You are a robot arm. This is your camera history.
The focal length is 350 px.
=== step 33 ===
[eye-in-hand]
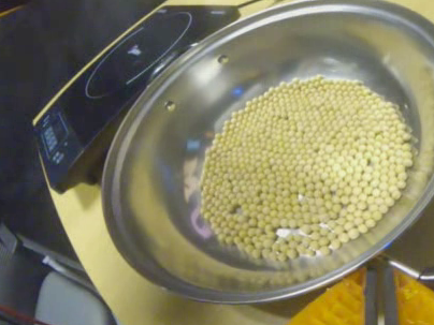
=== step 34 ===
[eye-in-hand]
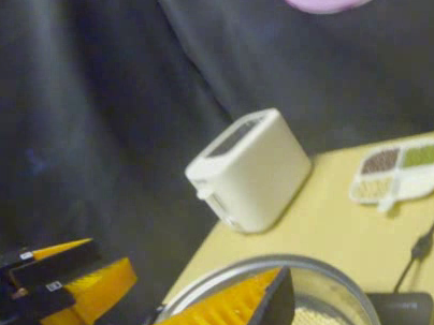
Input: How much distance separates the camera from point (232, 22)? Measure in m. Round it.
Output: From the lens, point (232, 22) is about 0.68m away.
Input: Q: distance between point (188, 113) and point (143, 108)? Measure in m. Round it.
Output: The distance of point (188, 113) from point (143, 108) is about 0.12m.
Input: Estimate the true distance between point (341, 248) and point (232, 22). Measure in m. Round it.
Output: Measured in 3D, the distance from point (341, 248) to point (232, 22) is 0.55m.
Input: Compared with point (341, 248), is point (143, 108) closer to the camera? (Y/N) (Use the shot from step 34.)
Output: N
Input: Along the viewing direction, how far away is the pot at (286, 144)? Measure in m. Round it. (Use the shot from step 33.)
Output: The z-distance from the camera to the pot at (286, 144) is 0.27m.
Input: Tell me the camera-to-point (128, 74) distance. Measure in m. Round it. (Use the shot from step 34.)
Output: Point (128, 74) sits 0.72m from the camera.
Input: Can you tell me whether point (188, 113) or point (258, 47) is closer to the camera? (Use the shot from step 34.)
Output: Checking point (188, 113) against point (258, 47), the one with less depth is point (258, 47).
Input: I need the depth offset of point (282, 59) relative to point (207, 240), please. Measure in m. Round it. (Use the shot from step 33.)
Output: With point (207, 240) set to zero depth, point (282, 59) sits at 0.04m.
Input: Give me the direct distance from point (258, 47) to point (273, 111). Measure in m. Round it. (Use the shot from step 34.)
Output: Straight-line distance, point (258, 47) to point (273, 111): 0.18m.
